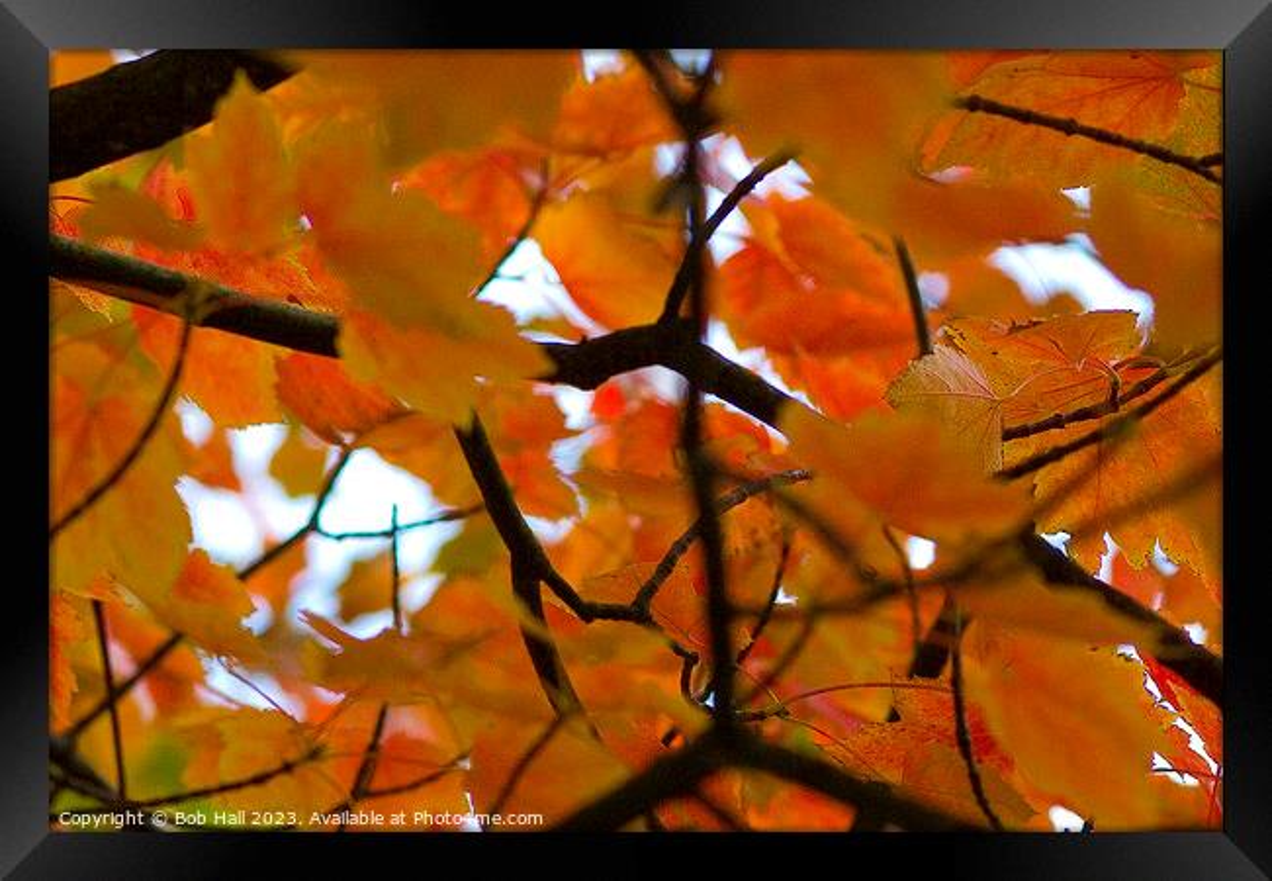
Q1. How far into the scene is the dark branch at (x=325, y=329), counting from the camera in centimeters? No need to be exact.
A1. Close to 83 cm.

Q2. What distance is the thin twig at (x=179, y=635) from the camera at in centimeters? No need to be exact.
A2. Close to 89 cm.

